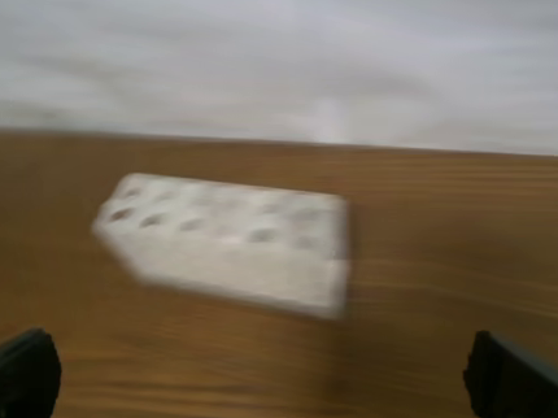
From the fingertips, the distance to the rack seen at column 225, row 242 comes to 0.208 m.
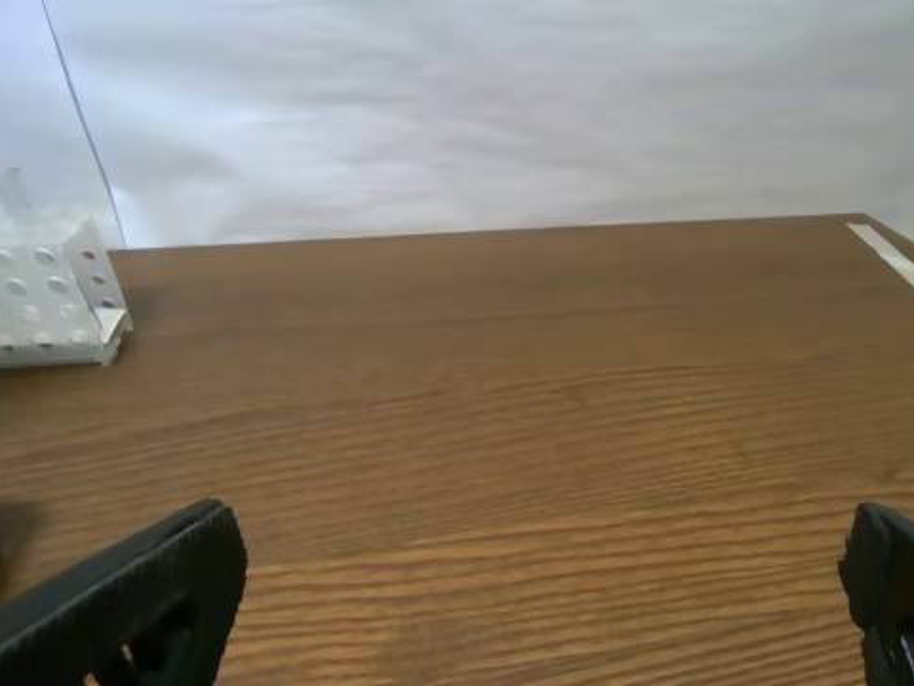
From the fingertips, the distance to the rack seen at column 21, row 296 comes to 0.439 m.
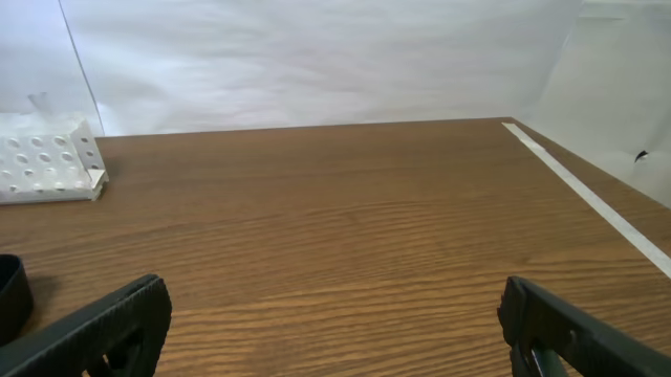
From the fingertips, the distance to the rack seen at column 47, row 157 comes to 0.436 m.
